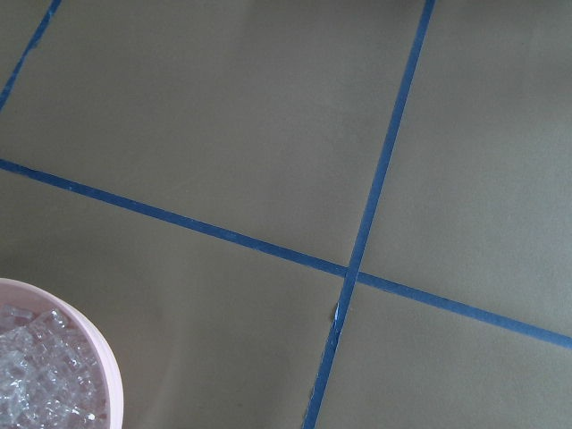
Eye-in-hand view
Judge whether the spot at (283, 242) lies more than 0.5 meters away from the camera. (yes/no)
no
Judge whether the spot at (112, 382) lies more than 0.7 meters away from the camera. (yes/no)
no
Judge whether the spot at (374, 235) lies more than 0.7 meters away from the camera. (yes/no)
no
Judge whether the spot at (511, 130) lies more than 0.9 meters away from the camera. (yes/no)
no
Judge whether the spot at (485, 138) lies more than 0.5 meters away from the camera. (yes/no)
no
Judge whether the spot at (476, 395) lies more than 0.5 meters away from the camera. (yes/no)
no
